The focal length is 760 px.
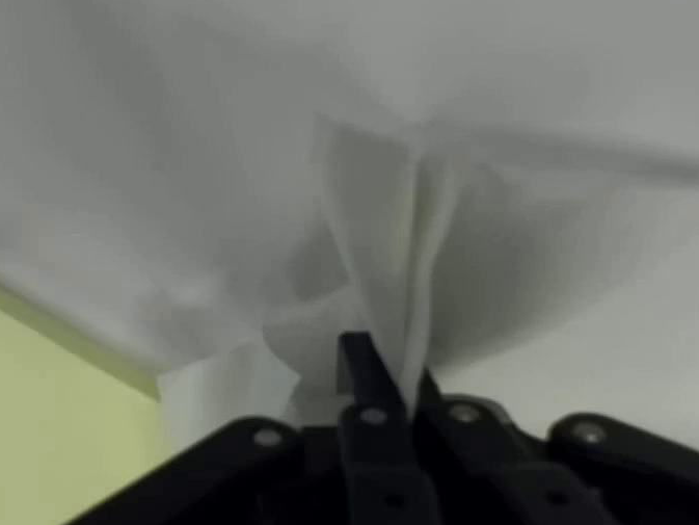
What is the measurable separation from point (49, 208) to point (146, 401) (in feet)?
0.17

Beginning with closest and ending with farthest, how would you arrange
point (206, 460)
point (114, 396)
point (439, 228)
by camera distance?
point (206, 460) → point (439, 228) → point (114, 396)

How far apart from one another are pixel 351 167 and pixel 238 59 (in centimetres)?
3.6

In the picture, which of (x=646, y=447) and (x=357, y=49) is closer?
(x=646, y=447)

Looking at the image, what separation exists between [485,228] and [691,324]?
0.05 metres

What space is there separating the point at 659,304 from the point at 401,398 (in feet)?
0.23

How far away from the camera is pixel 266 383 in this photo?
0.579 feet

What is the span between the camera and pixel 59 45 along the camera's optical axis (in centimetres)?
16.7

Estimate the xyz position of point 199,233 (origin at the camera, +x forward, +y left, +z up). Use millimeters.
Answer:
(179, 36, 7)

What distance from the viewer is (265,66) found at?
6.69 inches

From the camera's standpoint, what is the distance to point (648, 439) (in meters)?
0.13

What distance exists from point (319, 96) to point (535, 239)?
5.6 centimetres

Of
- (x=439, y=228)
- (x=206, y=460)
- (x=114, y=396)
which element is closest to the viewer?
(x=206, y=460)

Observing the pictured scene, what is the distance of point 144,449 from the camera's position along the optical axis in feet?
0.60

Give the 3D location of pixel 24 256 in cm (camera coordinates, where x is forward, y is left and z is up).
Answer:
(17.9, 8.0, 0.2)

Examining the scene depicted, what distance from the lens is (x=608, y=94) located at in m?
0.17

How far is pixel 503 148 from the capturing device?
0.576 feet

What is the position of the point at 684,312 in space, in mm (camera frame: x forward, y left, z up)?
(178, -72, -11)

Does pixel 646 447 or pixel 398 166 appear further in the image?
pixel 398 166

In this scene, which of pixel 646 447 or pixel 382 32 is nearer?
pixel 646 447

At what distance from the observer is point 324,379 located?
172 mm

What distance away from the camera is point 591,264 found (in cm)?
16.8

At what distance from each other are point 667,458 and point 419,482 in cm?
4.1
